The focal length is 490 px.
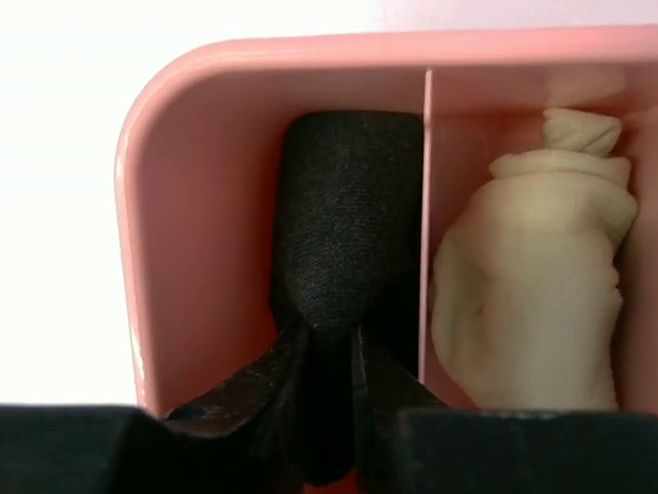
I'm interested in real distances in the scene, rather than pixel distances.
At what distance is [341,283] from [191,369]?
45 millimetres

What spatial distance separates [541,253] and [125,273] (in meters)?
0.103

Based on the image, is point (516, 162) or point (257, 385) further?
point (516, 162)

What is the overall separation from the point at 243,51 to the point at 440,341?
10.2 centimetres

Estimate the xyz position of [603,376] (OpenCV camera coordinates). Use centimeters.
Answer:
(7.7, 3.6, 13.2)

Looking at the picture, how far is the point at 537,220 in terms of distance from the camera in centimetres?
12.7

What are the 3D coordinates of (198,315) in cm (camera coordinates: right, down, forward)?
(-3.4, 1.8, 12.6)

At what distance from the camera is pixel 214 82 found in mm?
102

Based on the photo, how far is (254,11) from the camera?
6.68 inches

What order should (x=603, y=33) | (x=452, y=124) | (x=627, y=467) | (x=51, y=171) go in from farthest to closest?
(x=51, y=171), (x=452, y=124), (x=603, y=33), (x=627, y=467)

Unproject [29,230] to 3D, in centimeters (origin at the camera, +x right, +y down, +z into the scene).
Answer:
(-12.5, -0.7, 20.7)

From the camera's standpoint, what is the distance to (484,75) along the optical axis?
0.315 ft

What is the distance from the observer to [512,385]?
0.438 ft

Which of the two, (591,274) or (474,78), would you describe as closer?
(474,78)

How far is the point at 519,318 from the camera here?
13.1cm

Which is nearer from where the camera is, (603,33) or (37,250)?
(603,33)

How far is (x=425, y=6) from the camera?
157 millimetres

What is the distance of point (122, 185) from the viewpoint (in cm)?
10.1

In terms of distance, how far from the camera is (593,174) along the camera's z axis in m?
0.122

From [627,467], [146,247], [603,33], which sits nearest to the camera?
[627,467]

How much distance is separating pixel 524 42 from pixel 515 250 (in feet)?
0.203

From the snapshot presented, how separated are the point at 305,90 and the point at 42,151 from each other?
13.7 centimetres

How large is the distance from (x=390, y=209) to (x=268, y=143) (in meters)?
0.041
